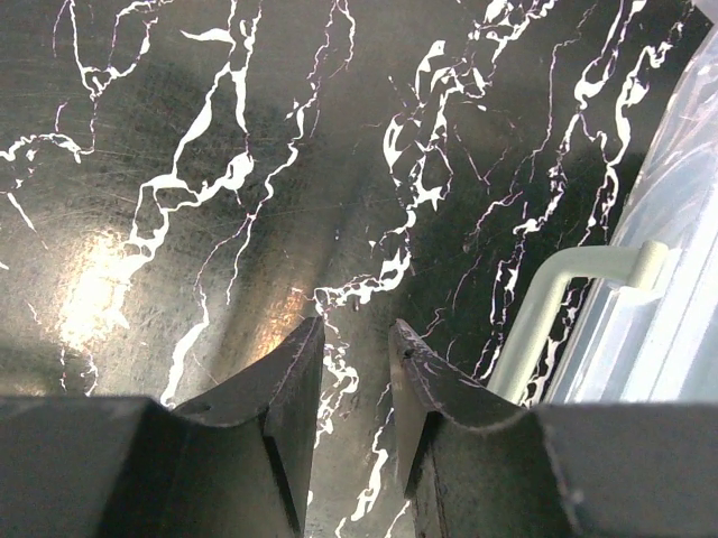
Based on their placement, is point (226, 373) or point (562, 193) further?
point (562, 193)

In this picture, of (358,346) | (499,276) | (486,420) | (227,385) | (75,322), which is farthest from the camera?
(499,276)

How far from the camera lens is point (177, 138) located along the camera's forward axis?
21.2cm

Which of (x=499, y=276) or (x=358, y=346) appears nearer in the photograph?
(x=358, y=346)

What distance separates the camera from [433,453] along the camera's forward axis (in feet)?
0.223

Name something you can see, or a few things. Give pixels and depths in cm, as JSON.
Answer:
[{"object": "marbled table", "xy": [226, 167], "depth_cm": 22.2}, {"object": "pale lid handle", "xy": [539, 318], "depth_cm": 19.3}]

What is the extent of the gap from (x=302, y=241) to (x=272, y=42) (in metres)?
0.103

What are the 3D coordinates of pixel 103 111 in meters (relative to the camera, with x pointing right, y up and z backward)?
(-0.118, 0.074, -0.199)

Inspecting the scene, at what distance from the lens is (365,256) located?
0.259 m

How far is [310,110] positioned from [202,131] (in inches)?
2.23

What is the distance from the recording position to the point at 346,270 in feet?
0.839

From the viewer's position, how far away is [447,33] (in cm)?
25.2

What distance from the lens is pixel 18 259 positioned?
0.197m

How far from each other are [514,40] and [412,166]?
0.105 meters

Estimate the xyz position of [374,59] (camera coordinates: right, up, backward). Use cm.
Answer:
(0.7, 11.8, -24.0)

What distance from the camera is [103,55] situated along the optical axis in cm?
19.5

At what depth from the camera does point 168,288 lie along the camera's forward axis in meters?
0.222

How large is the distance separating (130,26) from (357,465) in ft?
0.894
